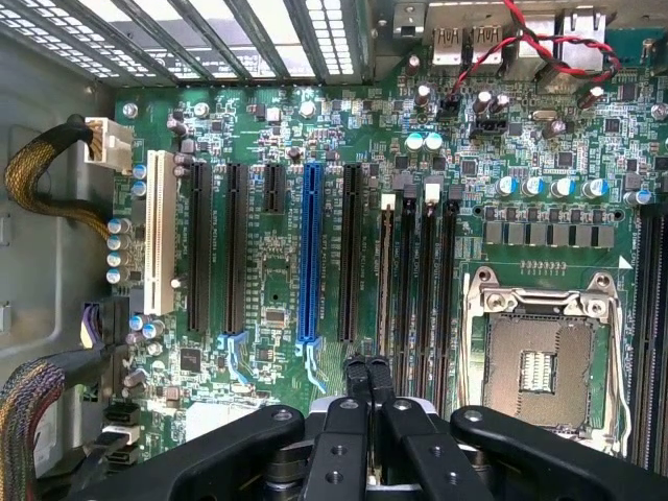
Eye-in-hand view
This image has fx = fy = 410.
The extra depth of pixel (94, 419) over pixel (625, 356) is 3.0 centimeters.
The extra depth of pixel (344, 103) over pixel (281, 31) is 4.9 centimeters.
The z-distance from the camera to the motherboard @ (283, 262) is 21.9 centimeters.
The vector from pixel (160, 204) to the motherboard @ (283, 262) has a length of 7.0 centimeters.
The photo places pixel (368, 344) at a depth of 21.4 centimeters.
From the viewpoint of this photo, pixel (160, 204) is 21.1 centimeters away.
